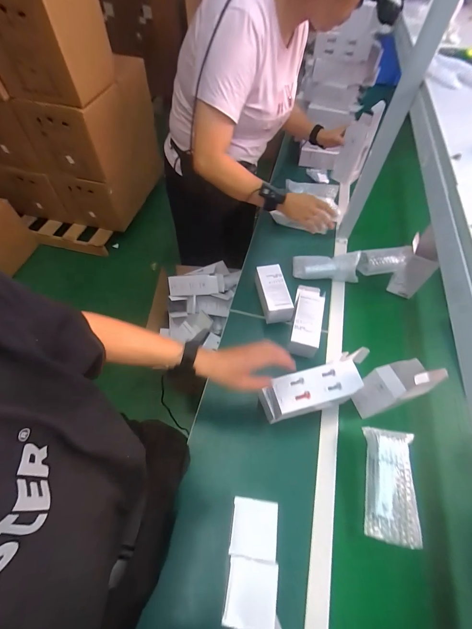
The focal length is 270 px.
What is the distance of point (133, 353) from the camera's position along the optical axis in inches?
17.03

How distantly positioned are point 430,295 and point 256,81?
75.4 cm

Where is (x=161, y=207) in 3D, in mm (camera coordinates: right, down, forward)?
(-467, -675, 1728)

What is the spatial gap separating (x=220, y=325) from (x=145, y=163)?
4.071 feet

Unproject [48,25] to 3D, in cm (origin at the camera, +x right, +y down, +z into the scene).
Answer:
(-75.1, -115.5, 109.8)

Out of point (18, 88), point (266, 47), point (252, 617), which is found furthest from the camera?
point (18, 88)

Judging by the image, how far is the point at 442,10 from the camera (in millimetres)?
553

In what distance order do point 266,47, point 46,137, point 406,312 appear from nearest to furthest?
point 266,47
point 406,312
point 46,137

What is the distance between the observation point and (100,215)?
1801mm

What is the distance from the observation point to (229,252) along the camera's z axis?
3.392 ft

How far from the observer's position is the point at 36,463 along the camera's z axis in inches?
9.22

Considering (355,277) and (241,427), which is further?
(355,277)

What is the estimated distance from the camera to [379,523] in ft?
1.77

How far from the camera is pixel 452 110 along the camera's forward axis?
63.2cm

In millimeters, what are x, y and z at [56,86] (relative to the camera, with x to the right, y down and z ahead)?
(-828, -1056, 1268)

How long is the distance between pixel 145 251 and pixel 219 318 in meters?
1.09

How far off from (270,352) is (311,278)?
19.79 inches

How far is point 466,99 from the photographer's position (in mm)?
617

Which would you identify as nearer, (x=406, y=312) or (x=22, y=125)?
(x=406, y=312)

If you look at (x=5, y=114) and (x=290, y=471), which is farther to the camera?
(x=5, y=114)

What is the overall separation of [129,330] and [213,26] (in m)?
0.72

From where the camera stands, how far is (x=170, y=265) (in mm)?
1804

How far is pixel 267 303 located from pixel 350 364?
0.893 ft
